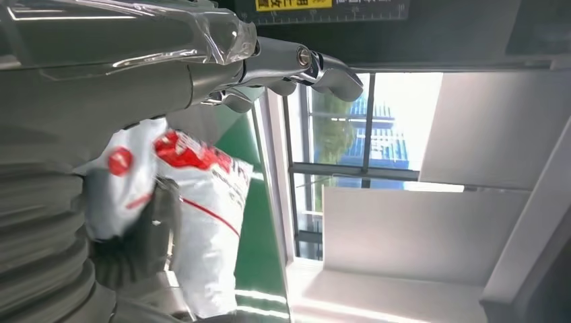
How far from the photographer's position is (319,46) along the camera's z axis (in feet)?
1.05
